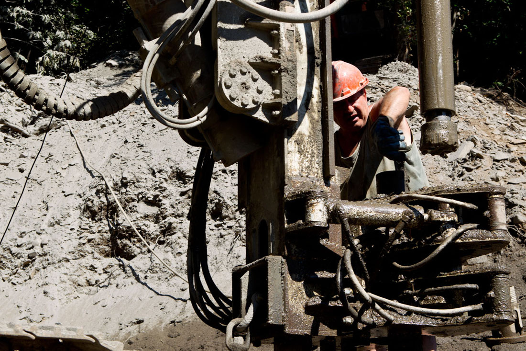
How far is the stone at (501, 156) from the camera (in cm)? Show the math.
Opposite edges: (493, 158), (510, 154)
Real span ≈ 27.3 cm
Span in pixels = √((510 - 493)² + (158 - 154)²) = 17 px
Focal length ≈ 660 px
Distance = focal length · real span / span in pixels = 660 · 27.3 / 17 = 1059.9 cm
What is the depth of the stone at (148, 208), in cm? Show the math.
Opposite edges: (137, 205), (158, 212)
Real span ≈ 34.0 cm
Span in pixels = √((158 - 137)² + (212 - 205)²) = 22 px
Distance = focal length · real span / span in pixels = 660 · 34.0 / 22 = 1020.0 cm
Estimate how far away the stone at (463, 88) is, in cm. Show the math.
Opposite edges: (454, 86), (472, 89)
Real span ≈ 34.6 cm
Span in pixels = √((472 - 454)² + (89 - 86)²) = 18 px
Distance = focal length · real span / span in pixels = 660 · 34.6 / 18 = 1268.7 cm
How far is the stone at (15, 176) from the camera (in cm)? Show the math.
Opposite edges: (5, 177), (24, 175)
Real span ≈ 33.6 cm
Span in pixels = √((24 - 5)² + (177 - 175)²) = 19 px
Distance = focal length · real span / span in pixels = 660 · 33.6 / 19 = 1167.2 cm
